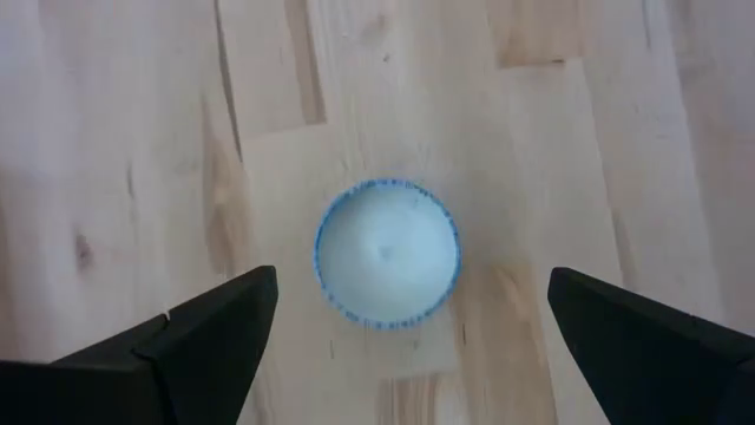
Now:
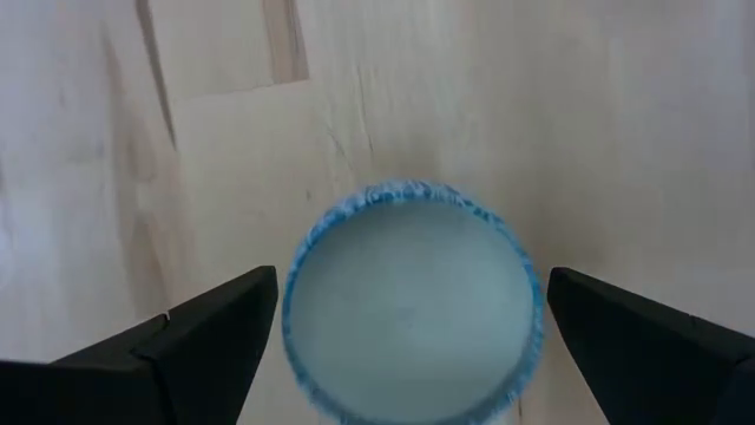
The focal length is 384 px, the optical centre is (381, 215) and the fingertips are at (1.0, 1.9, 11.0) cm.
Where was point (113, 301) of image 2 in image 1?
[197, 265]
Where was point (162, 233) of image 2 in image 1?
[232, 220]
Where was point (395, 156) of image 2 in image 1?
[379, 168]
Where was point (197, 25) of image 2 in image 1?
[259, 89]
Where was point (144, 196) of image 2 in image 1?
[221, 196]
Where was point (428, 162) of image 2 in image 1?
[400, 171]
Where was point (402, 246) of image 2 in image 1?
[381, 212]
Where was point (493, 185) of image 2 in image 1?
[441, 186]
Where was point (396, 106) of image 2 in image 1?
[381, 139]
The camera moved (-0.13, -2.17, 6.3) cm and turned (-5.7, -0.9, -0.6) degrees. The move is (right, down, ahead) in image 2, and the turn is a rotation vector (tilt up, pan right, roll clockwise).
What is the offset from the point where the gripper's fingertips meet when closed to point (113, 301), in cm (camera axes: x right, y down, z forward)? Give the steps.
Same point in image 1: (197, 265)
Lens distortion: small
Without the rotation = (197, 265) rotated by (5.7, 0.9, 0.6) degrees = (205, 224)
Shift in x = 205 - 113 = 92 px
Pixels from centre = 205 - 381 = -176 px
Depth = (focal length * move right - pixels from centre * move ahead) / shift = (384 * (-0.13) - (-176) * 6.3) / 92 = (-49.92 - (-1108.8)) / 92 = 1058.88 / 92 = 11.5 cm
Right of the camera = (x - centre x) * depth / focal length = (113 - 381) * 11.5 / 384 = -8.0 cm
Down from the camera = (y - centre y) * depth / focal length = (301 - 215) * 11.5 / 384 = 2.6 cm
From the fingertips = (right, down, depth) - fingertips = (-8.0, 2.6, 11.5) - (1.0, 1.9, 11.0) = (-9.0, 0.7, 0.5) cm
Would the fingertips close on that exact spot? no
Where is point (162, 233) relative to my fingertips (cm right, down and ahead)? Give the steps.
Same point in image 1: (232, 220)
Lens distortion: small
Without the rotation = (232, 220) rotated by (5.7, 0.9, 0.6) degrees = (239, 180)
Shift in x = 239 - 162 = 77 px
Pixels from centre = 239 - 381 = -142 px
Depth = (focal length * move right - pixels from centre * move ahead) / shift = (384 * (-0.13) - (-142) * 6.3) / 77 = (-49.92 - (-894.6)) / 77 = 844.68 / 77 = 11.0 cm
Right of the camera = (x - centre x) * depth / focal length = (162 - 381) * 11.0 / 384 = -6.3 cm
Down from the camera = (y - centre y) * depth / focal length = (233 - 215) * 11.0 / 384 = 0.5 cm
From the fingertips = (right, down, depth) - fingertips = (-6.3, 0.5, 11.0) - (1.0, 1.9, 11.0) = (-7.3, -1.4, 0.0) cm
Would the fingertips close on that exact spot? no
